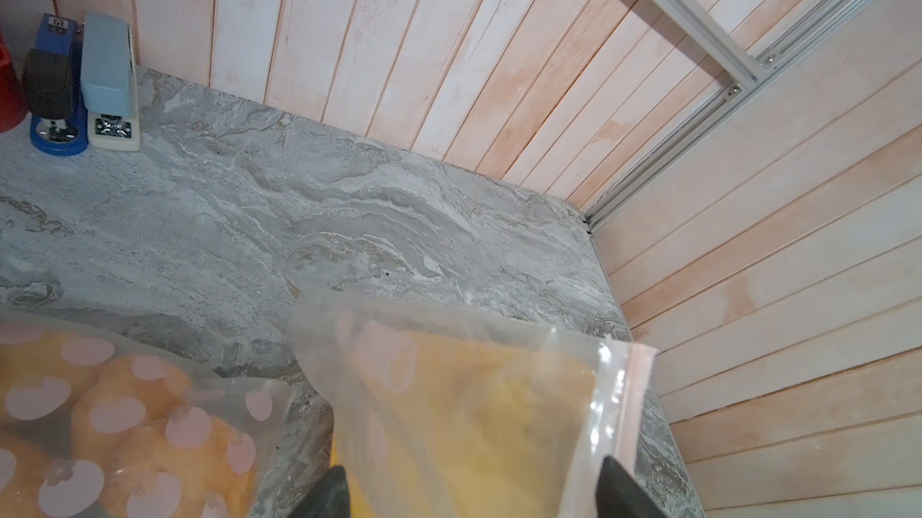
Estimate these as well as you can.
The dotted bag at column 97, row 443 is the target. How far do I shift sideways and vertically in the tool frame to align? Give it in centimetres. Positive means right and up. (-21.7, -9.3)
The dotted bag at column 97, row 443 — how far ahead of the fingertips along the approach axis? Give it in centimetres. 8.4
